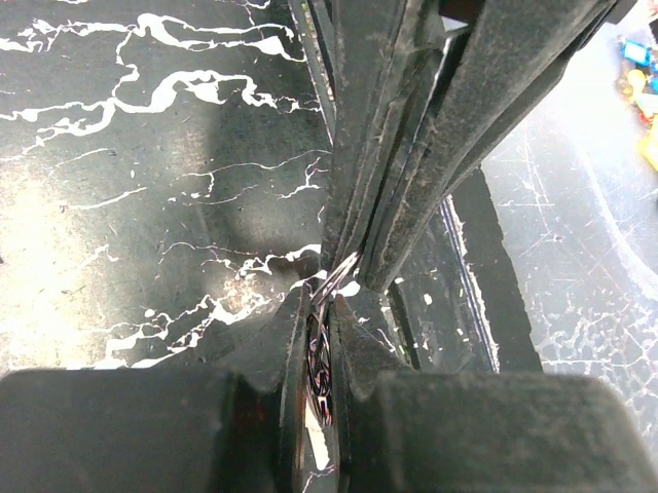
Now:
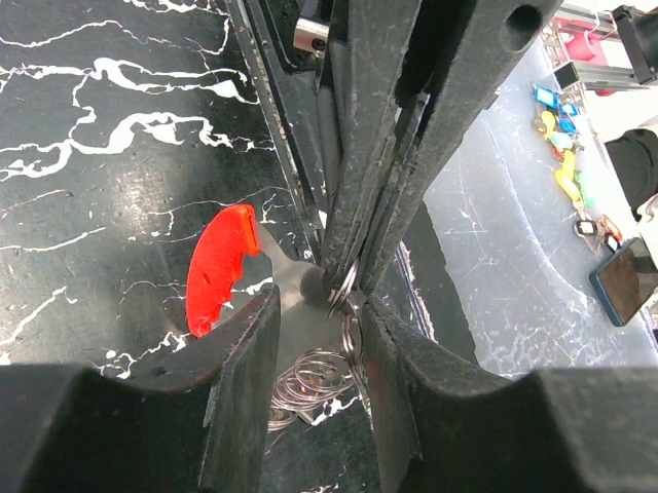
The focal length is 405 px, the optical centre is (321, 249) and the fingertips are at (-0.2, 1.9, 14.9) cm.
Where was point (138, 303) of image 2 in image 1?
[176, 264]
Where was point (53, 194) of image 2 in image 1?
[97, 153]
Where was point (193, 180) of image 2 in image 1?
[235, 141]
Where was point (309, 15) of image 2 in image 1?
out of view
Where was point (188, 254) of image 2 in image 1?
[227, 217]
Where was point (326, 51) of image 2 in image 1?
out of view
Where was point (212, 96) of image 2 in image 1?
[256, 53]
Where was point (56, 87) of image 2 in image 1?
[100, 45]
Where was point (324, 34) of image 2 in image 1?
out of view
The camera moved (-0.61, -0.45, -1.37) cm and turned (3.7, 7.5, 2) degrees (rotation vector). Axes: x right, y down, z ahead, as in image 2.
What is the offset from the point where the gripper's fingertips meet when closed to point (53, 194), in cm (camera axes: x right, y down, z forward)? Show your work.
In image 1: (97, 153)
Lens distortion: small
Without the rotation = (97, 153) rotated by (-3.7, -7.5, -2) degrees = (22, 183)
Shift in x = 22 - 53 = -31 px
Pixels from centre = 22 - 321 = -299 px
Depth = (focal length · move right - pixels from centre · move ahead) / shift = (405 · (-0.61) - (-299) · (-1.37)) / (-31) = (-247.05 - 409.63) / (-31) = -656.68 / (-31) = 21.2 cm
Right of the camera ≈ -14.2 cm
Down from the camera ≈ -2.9 cm
Offset = (right, down, depth) - fingertips = (-14.2, -2.9, 21.2) - (-0.2, 1.9, 14.9) = (-14.0, -4.8, 6.3) cm
Between the fingers? no
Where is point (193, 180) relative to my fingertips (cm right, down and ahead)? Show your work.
In image 1: (235, 141)
Lens distortion: small
Without the rotation = (235, 141) rotated by (-3.7, -7.5, -2) degrees = (176, 169)
Shift in x = 176 - 193 = -17 px
Pixels from centre = 176 - 321 = -145 px
Depth = (focal length · move right - pixels from centre · move ahead) / shift = (405 · (-0.61) - (-145) · (-1.37)) / (-17) = (-247.05 - 198.65) / (-17) = -445.7 / (-17) = 26.2 cm
Right of the camera = (x - centre x) · depth / focal length = (193 - 321) · 26.2 / 405 = -8.3 cm
Down from the camera = (y - centre y) · depth / focal length = (180 - 249) · 26.2 / 405 = -4.5 cm
Offset = (right, down, depth) - fingertips = (-8.3, -4.5, 26.2) - (-0.2, 1.9, 14.9) = (-8.1, -6.4, 11.3) cm
Between the fingers? no
